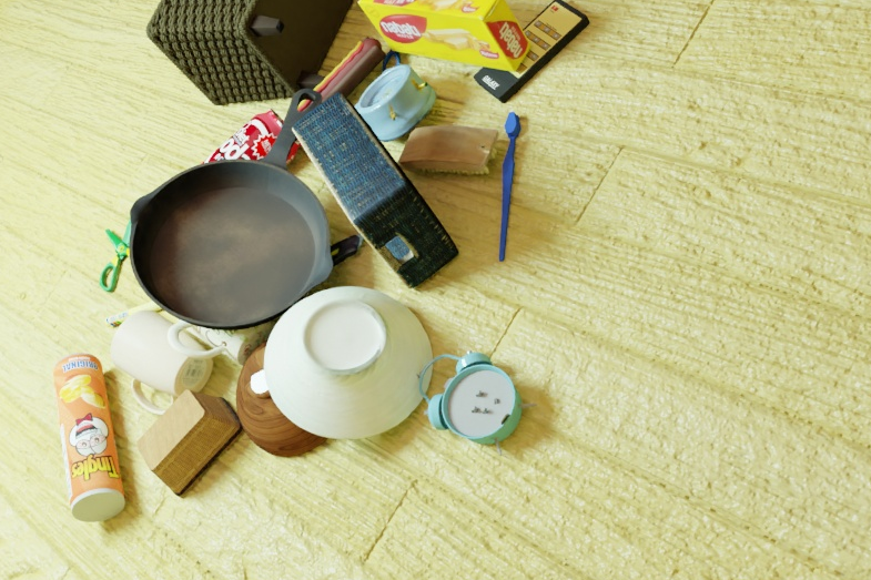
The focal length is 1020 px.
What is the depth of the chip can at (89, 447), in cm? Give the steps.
Edge pixels: (74, 354), (101, 522)
Actual span across the line of sight ≈ 20.7 cm
Span in the image = √((101 − 74)² + (522 − 354)²) = 170 px
Depth = focal length × actual span / span in the image = 1020 × 20.7 / 170 = 124.2 cm
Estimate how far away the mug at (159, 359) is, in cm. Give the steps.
Edge pixels: (139, 311), (194, 391)
Actual span across the line of sight ≈ 11.7 cm
Span in the image = √((194 − 139)² + (391 − 311)²) = 97 px
Depth = focal length × actual span / span in the image = 1020 × 11.7 / 97 = 123.0 cm
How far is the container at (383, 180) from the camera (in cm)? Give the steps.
Edge pixels: (310, 107), (434, 274)
Actual span across the line of sight ≈ 22.7 cm
Span in the image = √((434 − 310)² + (274 − 107)²) = 208 px
Depth = focal length × actual span / span in the image = 1020 × 22.7 / 208 = 111.3 cm
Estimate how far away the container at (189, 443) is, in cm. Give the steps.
Edge pixels: (224, 399), (155, 474)
Actual span across the line of sight ≈ 11.5 cm
Span in the image = √((224 − 155)² + (474 − 399)²) = 102 px
Depth = focal length × actual span / span in the image = 1020 × 11.5 / 102 = 115.0 cm
